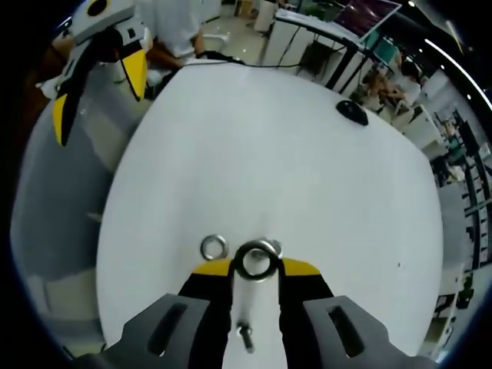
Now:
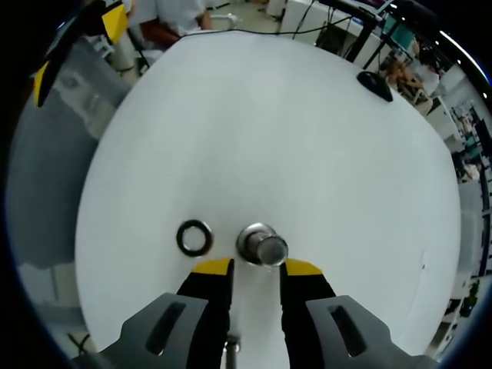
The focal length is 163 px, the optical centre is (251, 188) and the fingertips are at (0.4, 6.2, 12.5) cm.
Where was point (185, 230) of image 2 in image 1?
[207, 243]
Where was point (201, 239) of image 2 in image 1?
[219, 249]
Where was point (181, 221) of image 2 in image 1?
[202, 237]
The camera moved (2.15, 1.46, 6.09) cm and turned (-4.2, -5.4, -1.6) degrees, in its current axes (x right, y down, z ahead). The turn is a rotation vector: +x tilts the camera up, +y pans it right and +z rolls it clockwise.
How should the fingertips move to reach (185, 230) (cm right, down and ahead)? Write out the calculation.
Match in image 1: (207, 243)
Lens distortion: small
With the camera's turn undone = (207, 243) rotated by (4.2, 5.4, 1.6) degrees = (223, 228)
Parallax in x = 223 - 185 = 38 px
Pixels from centre = 223 - 251 = -28 px
Depth = (focal length * move right - pixels from centre * move ahead) / parallax = (163 * 2.15 - (-28) * 6.09) / 38 = (350.45 - (-170.52)) / 38 = 520.97 / 38 = 13.7 cm
Right of the camera ≈ -6.1 cm
Down from the camera ≈ 3.9 cm
Offset = (right, down, depth) - fingertips = (-6.1, 3.9, 13.7) - (0.4, 6.2, 12.5) = (-6.5, -2.3, 1.2) cm
Between the fingers? no
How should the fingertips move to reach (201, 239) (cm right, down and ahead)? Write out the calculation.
Match in image 1: (219, 249)
Lens distortion: small
With the camera's turn undone = (219, 249) rotated by (4.2, 5.4, 1.6) degrees = (234, 234)
Parallax in x = 234 - 201 = 33 px
Pixels from centre = 234 - 251 = -17 px
Depth = (focal length * move right - pixels from centre * move ahead) / parallax = (163 * 2.15 - (-17) * 6.09) / 33 = (350.45 - (-103.53)) / 33 = 453.98 / 33 = 13.8 cm
Right of the camera ≈ -4.6 cm
Down from the camera ≈ 4.7 cm
Offset = (right, down, depth) - fingertips = (-4.6, 4.7, 13.8) - (0.4, 6.2, 12.5) = (-5.0, -1.5, 1.3) cm
Between the fingers? no
